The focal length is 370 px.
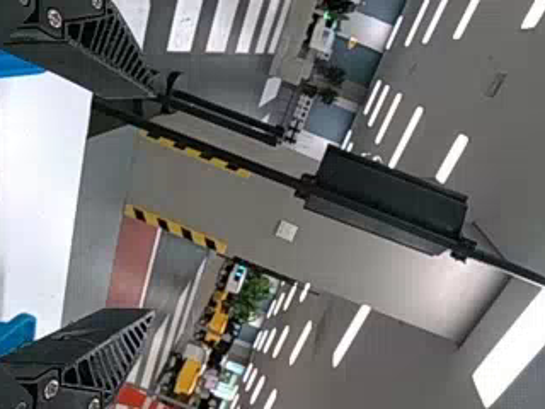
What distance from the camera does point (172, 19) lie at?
7.652ft

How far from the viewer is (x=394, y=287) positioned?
2611mm

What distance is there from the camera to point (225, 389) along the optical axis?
9.917m

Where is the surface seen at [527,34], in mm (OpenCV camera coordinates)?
(2574, -1717, 3562)

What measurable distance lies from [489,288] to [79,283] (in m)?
2.857

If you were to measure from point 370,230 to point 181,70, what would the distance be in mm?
1910

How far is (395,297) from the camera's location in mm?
2641

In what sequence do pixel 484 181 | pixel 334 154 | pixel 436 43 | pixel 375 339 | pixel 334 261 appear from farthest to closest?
pixel 436 43
pixel 375 339
pixel 484 181
pixel 334 261
pixel 334 154

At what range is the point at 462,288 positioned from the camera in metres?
2.525

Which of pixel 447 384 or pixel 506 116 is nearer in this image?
pixel 447 384

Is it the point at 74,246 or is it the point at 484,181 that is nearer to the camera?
the point at 74,246

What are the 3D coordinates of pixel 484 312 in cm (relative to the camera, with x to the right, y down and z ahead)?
(152.5, 77.9, 256.3)

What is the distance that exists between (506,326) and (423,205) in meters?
1.283

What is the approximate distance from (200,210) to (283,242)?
2.077 ft

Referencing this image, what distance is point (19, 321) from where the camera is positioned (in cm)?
45.9

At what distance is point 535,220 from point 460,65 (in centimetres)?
356.9

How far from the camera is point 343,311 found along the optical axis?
5498 mm

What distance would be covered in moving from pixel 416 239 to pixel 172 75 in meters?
2.010

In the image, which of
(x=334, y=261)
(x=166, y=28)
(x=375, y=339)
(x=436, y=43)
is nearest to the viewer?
(x=166, y=28)

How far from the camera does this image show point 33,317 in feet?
1.577

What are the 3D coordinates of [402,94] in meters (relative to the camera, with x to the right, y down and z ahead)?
(2.855, -2.408, 7.902)

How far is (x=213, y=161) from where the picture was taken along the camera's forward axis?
8.134 ft

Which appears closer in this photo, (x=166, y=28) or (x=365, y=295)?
(x=166, y=28)
